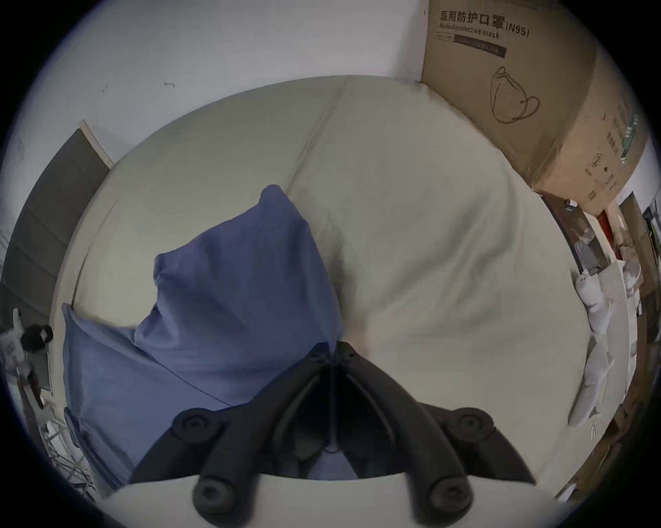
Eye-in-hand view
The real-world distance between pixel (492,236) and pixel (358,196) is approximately 14.7 cm.
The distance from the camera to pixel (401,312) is 13.4 cm.
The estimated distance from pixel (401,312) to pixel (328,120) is 30.7 cm.
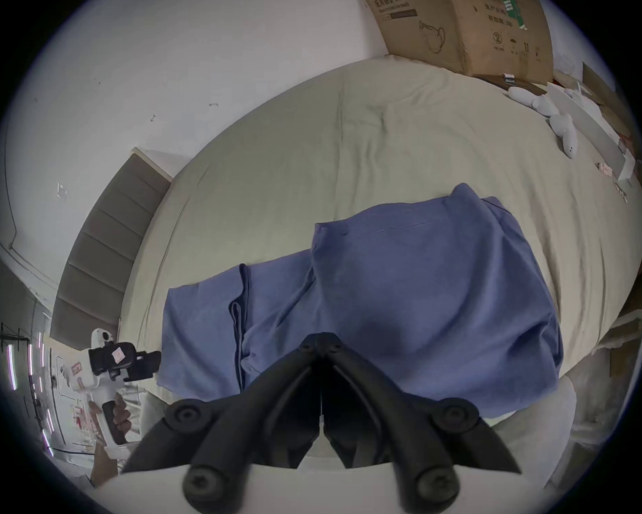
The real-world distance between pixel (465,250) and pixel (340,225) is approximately 12.0 cm.
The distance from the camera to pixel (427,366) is 10.8 cm.
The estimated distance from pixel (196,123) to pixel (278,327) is 119.2 cm.
